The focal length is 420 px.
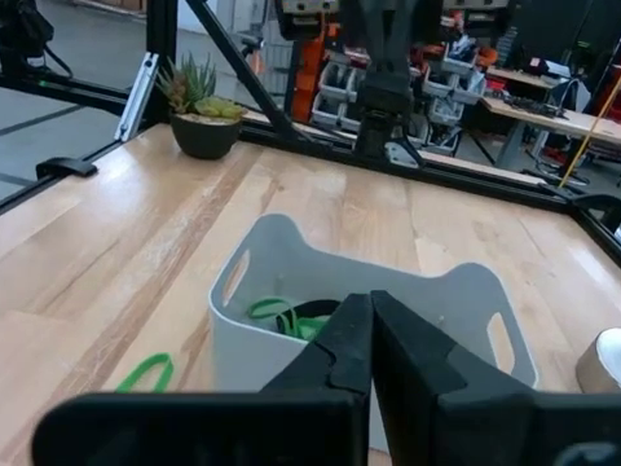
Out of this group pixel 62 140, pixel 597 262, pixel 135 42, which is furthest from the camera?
pixel 135 42

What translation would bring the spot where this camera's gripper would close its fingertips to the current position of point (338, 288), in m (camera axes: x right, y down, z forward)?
(0.009, 0.027, 0.246)

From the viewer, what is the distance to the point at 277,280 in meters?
0.359

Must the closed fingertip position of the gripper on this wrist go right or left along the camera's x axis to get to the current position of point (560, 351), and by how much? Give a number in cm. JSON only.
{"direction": "right", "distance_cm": 22.0}

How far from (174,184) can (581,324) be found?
1.601 ft

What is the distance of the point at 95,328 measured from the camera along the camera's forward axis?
0.306 metres

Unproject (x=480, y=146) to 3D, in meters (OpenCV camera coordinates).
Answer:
(1.338, -0.676, 3.236)

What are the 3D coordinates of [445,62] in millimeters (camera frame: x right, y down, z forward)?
(642, -807, 1958)

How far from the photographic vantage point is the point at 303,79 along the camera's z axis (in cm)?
244.7

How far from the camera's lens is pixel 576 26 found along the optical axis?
3.353 m

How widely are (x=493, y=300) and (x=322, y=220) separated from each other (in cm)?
24.8

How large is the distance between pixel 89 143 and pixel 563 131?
2.678m

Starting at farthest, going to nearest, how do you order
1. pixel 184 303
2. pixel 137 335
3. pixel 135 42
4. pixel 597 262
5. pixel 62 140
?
1. pixel 135 42
2. pixel 62 140
3. pixel 597 262
4. pixel 184 303
5. pixel 137 335

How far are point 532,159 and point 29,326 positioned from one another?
373.2 cm

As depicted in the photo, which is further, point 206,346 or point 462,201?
point 462,201

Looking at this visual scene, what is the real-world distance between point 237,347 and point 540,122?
2264mm

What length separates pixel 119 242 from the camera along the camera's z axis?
1.310 feet

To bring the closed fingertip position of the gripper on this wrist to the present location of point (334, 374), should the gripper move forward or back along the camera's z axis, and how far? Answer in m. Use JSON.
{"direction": "back", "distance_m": 0.046}

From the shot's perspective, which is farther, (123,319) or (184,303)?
(184,303)

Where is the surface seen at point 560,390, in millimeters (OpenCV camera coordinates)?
(209, 131, 337)

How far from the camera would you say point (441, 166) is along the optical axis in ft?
2.401

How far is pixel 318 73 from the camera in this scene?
237.3 cm

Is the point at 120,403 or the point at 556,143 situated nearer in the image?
the point at 120,403

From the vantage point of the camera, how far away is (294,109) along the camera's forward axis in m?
2.506

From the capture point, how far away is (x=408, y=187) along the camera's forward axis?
664 mm

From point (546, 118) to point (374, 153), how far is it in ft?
5.992

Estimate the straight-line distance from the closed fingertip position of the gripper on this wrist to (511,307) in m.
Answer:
0.217
